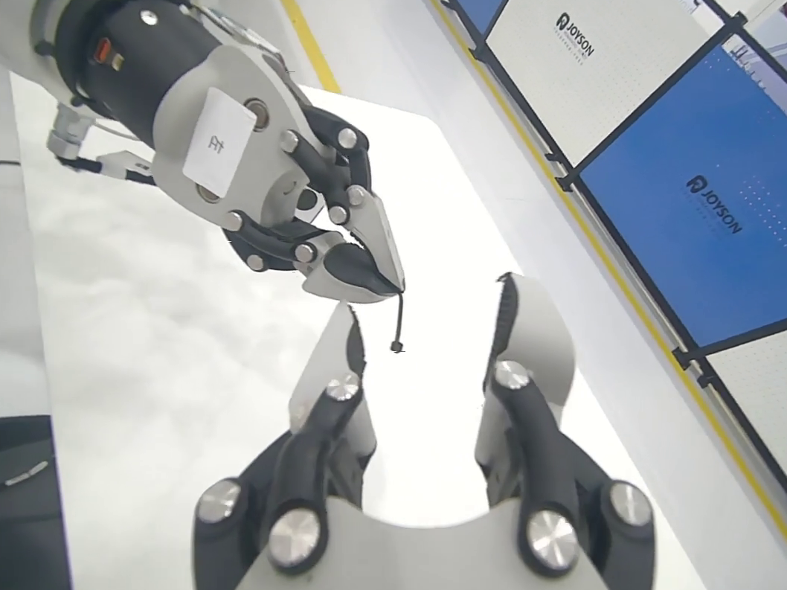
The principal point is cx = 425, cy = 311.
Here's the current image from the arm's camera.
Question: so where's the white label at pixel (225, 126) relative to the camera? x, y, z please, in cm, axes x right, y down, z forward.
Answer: [-8.6, -7.5, 13.5]

